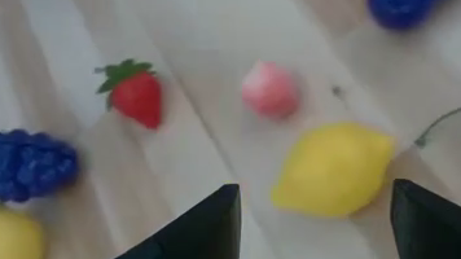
I'm wondering whether the yellow lemon is less wide than 9 centimeters.
Yes.
Can you tell how far the yellow lemon is from the camera, in cm? Roughly is fine. Answer in a sentence.
Seen from the camera, the yellow lemon lies at a depth of 19 centimeters.
